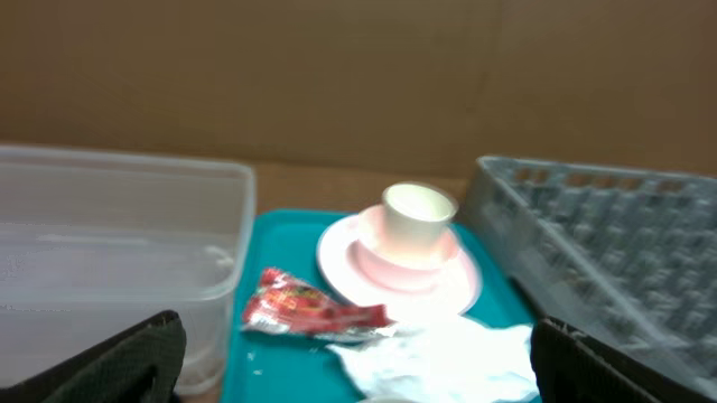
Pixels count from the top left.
How far forward is the pinkish bowl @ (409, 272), measured from the fingertips along where the gripper points? Around 9.2 inches.
How far sideways must you move the gripper to be aligned with the pinkish bowl? Right by 2.0 inches.
